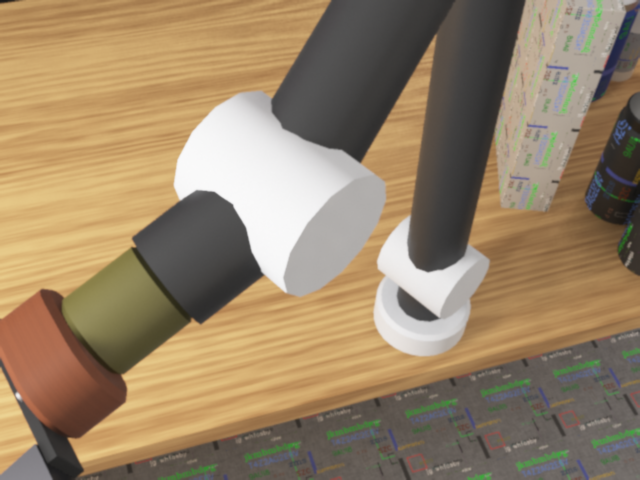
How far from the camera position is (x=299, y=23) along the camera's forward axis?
1199 mm

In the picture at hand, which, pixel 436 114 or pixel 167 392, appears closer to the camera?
pixel 436 114

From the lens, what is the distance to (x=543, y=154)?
946 mm

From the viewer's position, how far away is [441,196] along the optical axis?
72.1 centimetres

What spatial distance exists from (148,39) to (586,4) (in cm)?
57.9

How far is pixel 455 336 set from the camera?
875mm

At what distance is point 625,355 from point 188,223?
149.8 cm

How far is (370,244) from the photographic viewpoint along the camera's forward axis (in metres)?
0.971

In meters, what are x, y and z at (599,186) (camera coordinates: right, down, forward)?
(0.303, -0.058, 0.984)

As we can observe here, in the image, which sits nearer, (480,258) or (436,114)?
(436,114)

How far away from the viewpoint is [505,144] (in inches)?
40.17

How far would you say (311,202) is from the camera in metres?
0.400

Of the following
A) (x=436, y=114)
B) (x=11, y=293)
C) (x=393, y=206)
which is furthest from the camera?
(x=393, y=206)

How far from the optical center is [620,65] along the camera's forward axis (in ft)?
3.755

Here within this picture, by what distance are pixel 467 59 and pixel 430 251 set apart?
0.223 m

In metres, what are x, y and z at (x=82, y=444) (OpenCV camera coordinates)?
(-0.211, 0.182, 0.807)

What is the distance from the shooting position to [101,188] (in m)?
0.997

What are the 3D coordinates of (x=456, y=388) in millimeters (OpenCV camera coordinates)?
(253, 275, 1680)

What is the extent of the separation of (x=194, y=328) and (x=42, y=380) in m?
0.488

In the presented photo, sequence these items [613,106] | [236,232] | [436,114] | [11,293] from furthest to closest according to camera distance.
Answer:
[613,106], [11,293], [436,114], [236,232]

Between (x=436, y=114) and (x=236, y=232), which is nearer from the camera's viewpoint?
(x=236, y=232)

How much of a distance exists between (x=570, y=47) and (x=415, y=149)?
10.48 inches

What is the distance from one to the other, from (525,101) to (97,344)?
640 millimetres
